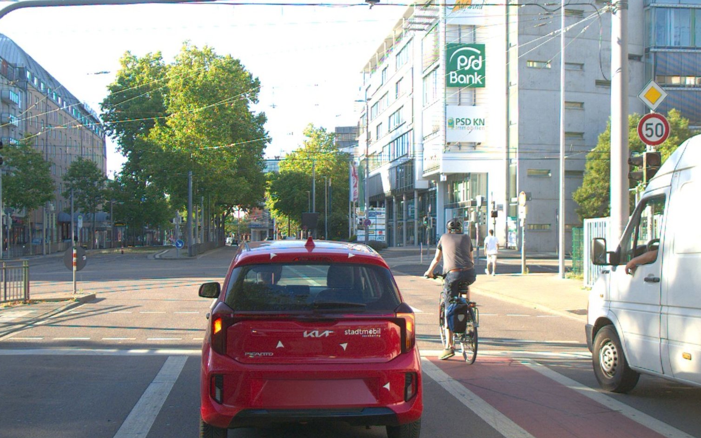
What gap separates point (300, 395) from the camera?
4943mm

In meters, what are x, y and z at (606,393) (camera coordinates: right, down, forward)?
(2.64, 1.71, 7.79)

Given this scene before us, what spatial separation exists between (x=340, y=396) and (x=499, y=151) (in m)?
64.6

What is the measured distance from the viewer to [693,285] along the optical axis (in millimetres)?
6579

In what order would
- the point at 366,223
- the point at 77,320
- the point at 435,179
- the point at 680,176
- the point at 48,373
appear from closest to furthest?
the point at 680,176 < the point at 48,373 < the point at 77,320 < the point at 366,223 < the point at 435,179

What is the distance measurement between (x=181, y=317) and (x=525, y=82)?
176 feet

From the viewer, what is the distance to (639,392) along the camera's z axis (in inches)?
310

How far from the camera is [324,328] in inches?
199

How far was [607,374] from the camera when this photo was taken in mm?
8140

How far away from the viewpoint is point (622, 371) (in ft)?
25.9

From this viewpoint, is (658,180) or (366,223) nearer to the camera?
(658,180)

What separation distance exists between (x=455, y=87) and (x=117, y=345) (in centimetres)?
5974

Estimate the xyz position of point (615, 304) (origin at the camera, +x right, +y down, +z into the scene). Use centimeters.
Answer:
(280, 86, 803)

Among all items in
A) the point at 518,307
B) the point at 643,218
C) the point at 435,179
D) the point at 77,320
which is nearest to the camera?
the point at 643,218

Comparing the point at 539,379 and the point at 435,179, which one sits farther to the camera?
the point at 435,179

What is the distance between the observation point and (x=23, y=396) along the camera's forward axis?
704 cm

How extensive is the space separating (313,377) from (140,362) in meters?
4.62

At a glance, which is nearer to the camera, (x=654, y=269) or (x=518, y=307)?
(x=654, y=269)

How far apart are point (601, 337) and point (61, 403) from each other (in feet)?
18.4

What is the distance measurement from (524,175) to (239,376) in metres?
60.1

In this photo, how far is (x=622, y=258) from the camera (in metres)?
7.94

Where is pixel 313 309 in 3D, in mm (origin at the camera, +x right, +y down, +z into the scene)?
(-254, 594, 5155)

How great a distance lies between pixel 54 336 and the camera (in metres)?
11.3
